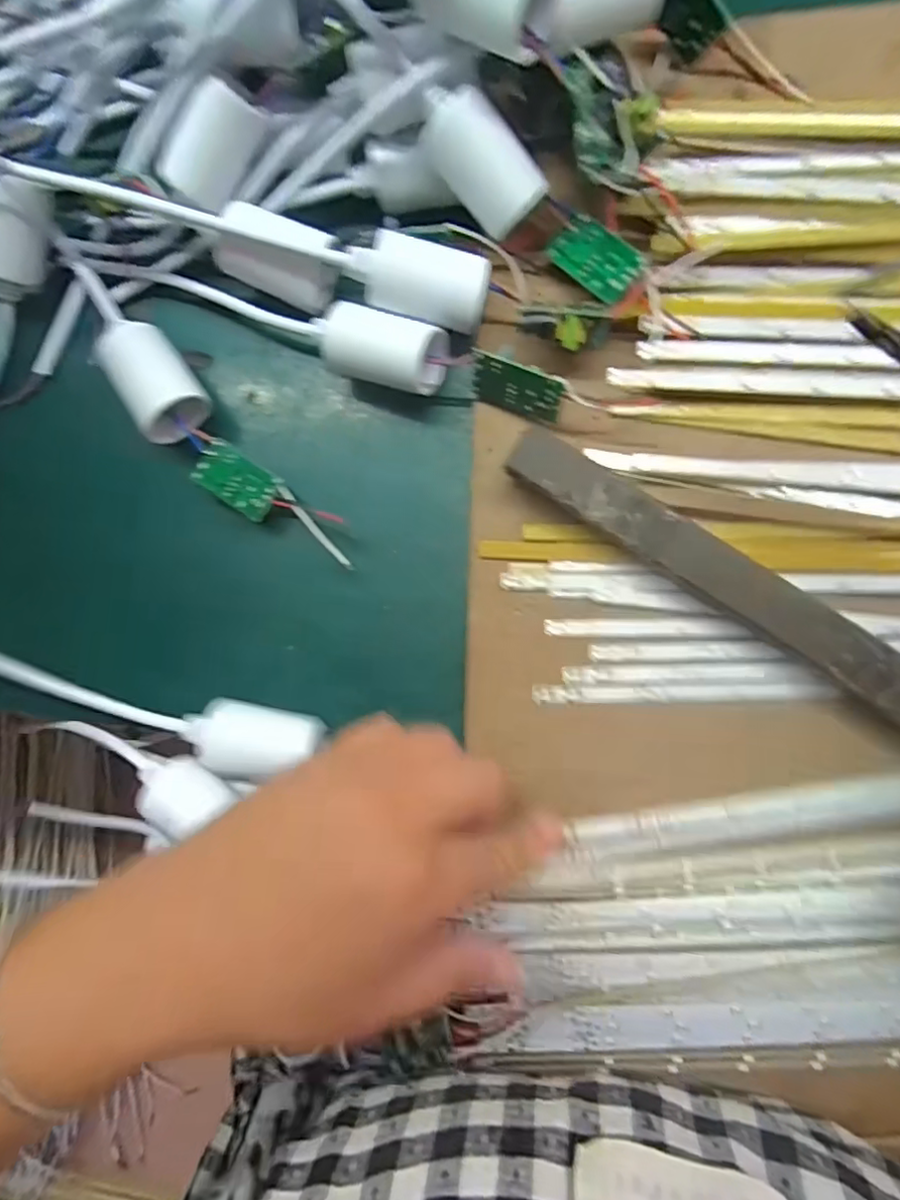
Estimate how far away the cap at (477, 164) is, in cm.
22.9
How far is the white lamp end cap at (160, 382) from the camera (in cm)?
25.8
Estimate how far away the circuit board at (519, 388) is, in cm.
24.0
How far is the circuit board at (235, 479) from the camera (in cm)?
25.6
